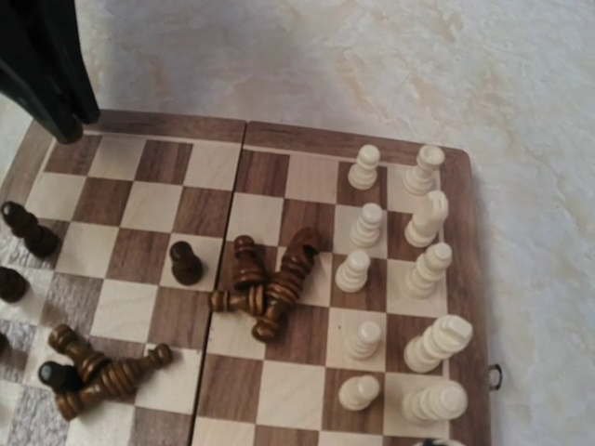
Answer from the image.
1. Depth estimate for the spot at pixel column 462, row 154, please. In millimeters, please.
About 293 mm.
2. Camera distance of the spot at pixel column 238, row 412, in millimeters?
About 211 mm.
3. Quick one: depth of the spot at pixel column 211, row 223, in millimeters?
About 257 mm.
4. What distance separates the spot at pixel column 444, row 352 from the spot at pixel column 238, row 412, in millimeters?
About 97 mm.
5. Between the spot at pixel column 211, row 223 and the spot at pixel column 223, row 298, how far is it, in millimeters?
About 49 mm.
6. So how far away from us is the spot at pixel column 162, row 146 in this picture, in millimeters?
About 280 mm.
